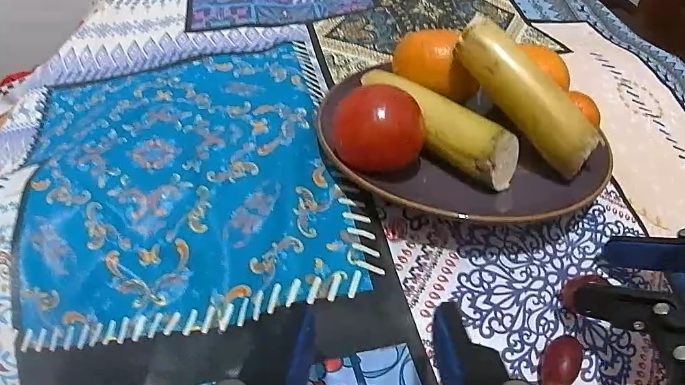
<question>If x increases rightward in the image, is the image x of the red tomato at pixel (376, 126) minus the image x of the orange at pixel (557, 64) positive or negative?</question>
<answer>negative</answer>
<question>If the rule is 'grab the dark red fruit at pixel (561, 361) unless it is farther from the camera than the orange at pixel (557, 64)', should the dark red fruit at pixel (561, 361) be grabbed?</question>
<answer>yes</answer>
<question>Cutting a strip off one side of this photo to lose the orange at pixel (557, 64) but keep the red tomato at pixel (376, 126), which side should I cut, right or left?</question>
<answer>right</answer>
